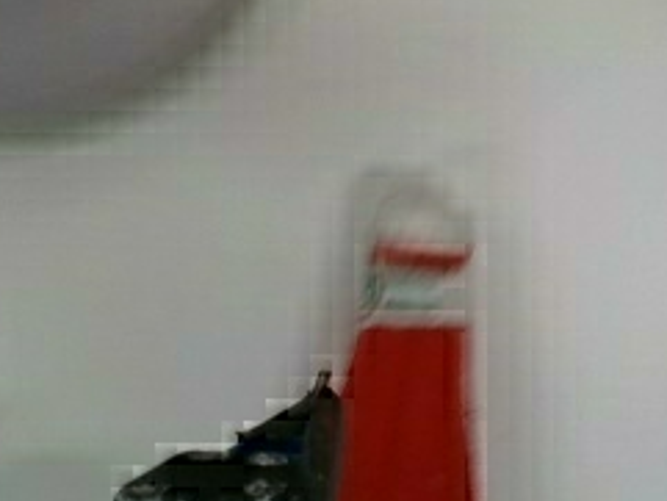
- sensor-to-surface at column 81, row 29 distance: 30 centimetres
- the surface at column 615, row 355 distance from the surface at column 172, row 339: 15 centimetres
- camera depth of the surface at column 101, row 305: 30 centimetres
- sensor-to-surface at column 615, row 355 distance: 28 centimetres
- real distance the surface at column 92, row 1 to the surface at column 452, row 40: 13 centimetres
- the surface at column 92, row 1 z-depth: 30 centimetres
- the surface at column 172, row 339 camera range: 30 centimetres
